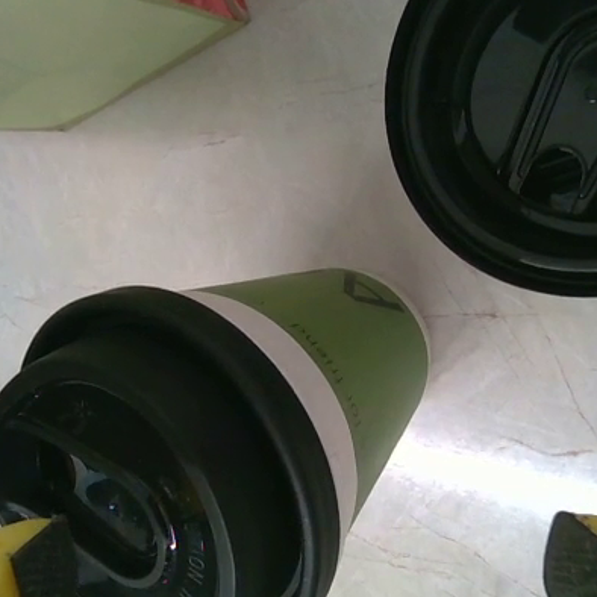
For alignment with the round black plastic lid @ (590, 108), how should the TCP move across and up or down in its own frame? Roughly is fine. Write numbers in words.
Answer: sixty-five millimetres to the right, then fifty-seven millimetres up
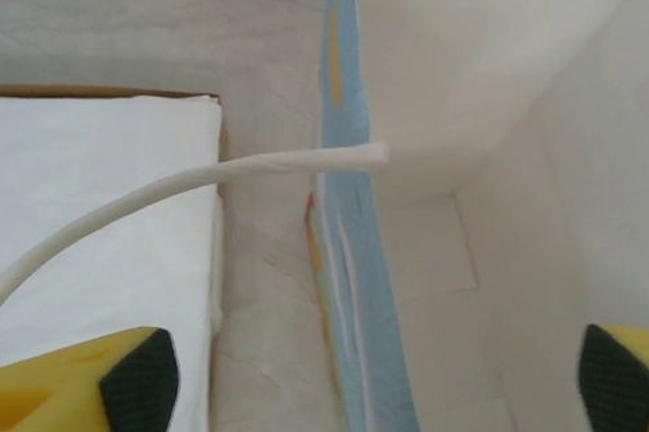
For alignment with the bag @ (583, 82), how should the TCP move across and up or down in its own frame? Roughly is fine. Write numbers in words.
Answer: eighty-seven millimetres to the right, then three millimetres up
